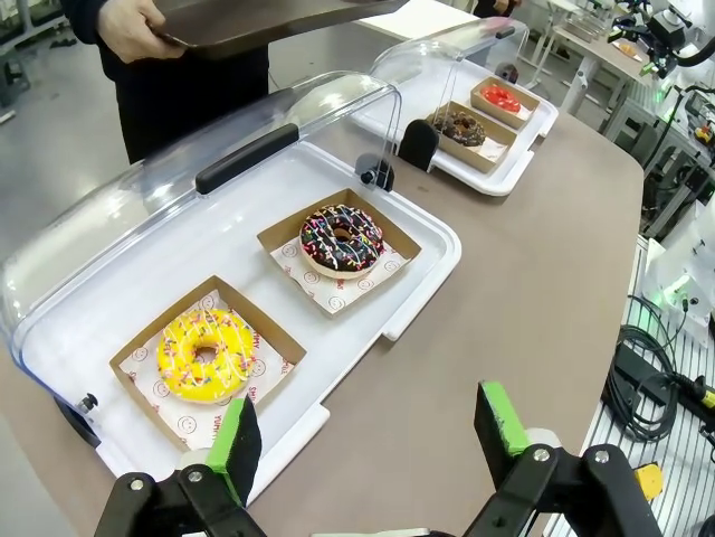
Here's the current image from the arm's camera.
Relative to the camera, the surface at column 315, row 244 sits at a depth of 43.6 centimeters.
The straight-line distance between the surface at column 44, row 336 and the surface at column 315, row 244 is 32.8 centimeters.
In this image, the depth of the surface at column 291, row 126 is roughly 29.0 centimeters.
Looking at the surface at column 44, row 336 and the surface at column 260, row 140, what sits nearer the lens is the surface at column 260, row 140.
